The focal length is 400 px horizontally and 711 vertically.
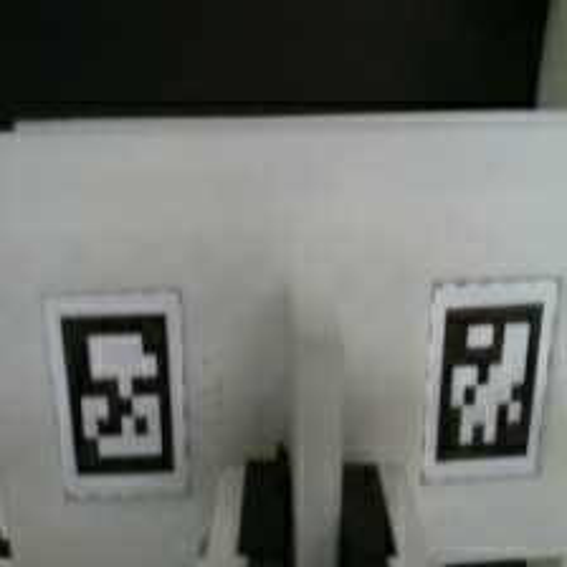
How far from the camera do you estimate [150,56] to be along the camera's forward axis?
151 mm

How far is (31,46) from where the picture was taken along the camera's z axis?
5.91 inches

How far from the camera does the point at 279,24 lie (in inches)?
5.84

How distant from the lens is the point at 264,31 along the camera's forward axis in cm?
14.9
